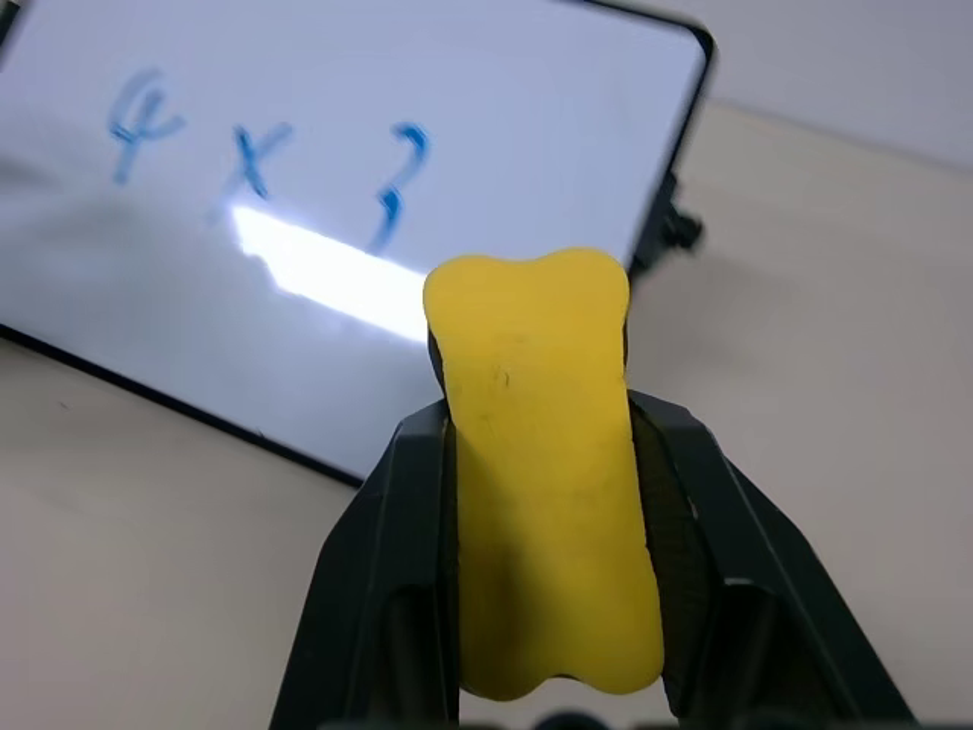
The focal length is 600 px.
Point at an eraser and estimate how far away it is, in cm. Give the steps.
Position in the image: (540, 472)
Opposite edges: (523, 260), (564, 675)
Size in the image = sqrt((564 - 523)^2 + (675 - 260)^2) = 417 px
Physical size ≈ 6.1 cm
Depth = focal length * physical size / size in the image = 600 * 6.1 / 417 = 8.8 cm
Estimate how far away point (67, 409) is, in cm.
21.4
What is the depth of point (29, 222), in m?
0.23
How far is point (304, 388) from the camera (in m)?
0.21
